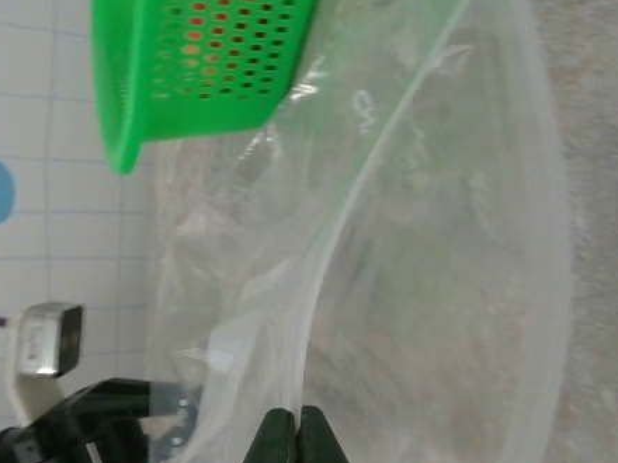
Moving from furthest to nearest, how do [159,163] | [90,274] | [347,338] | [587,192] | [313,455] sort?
1. [90,274]
2. [159,163]
3. [347,338]
4. [587,192]
5. [313,455]

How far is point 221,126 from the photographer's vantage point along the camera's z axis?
31.9cm

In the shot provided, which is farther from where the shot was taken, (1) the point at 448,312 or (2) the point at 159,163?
(2) the point at 159,163

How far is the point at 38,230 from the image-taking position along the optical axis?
28.65 inches

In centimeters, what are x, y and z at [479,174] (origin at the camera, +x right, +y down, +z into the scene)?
(5.9, -2.0, 19.3)

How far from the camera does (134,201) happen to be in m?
0.786

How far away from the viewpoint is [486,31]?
0.190 meters

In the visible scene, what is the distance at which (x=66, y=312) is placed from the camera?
33.3 centimetres

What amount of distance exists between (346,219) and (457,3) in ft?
0.352

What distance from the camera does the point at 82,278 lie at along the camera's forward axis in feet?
2.470

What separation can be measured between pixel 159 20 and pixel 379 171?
12.0 centimetres

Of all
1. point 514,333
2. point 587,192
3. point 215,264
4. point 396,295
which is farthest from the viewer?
point 215,264

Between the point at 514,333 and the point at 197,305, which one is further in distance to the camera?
the point at 197,305

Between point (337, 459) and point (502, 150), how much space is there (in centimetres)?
13.9

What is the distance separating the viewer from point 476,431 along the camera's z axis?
0.191 meters

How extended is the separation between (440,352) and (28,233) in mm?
670

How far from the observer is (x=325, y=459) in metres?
0.072

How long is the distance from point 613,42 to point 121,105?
29.0cm

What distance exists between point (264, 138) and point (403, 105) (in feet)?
0.516

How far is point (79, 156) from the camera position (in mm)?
752

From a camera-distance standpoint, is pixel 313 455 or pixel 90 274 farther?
pixel 90 274

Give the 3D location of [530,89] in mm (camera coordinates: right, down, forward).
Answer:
(69, -44, 174)

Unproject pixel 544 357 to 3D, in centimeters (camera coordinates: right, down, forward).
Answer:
(7.1, 3.8, 16.7)
